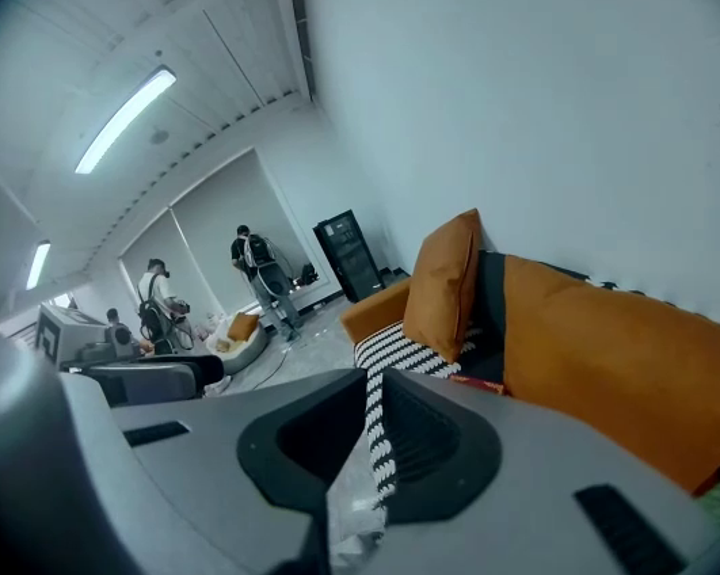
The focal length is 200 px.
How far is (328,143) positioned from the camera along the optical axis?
7.181 ft

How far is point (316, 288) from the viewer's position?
9.094 feet

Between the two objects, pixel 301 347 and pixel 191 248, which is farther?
pixel 191 248

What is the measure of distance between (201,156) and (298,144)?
1.387 m

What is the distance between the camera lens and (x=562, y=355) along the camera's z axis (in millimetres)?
231

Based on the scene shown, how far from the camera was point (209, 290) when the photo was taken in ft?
9.248

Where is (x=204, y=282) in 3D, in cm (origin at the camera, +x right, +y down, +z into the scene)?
(-237.9, -3.7, 277.2)

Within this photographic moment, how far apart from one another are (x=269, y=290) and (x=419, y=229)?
1.787 meters

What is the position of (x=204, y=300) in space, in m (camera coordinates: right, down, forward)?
(-2.444, 0.234, 2.855)

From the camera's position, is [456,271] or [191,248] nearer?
[456,271]

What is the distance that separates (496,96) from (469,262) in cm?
48.0

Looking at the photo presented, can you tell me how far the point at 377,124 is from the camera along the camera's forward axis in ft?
3.142

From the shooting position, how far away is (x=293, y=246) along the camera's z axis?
8.796ft

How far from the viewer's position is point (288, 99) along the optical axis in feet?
6.465

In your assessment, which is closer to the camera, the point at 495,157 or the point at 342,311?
the point at 495,157

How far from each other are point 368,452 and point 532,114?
1.336 metres

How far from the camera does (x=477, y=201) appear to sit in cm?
57.3
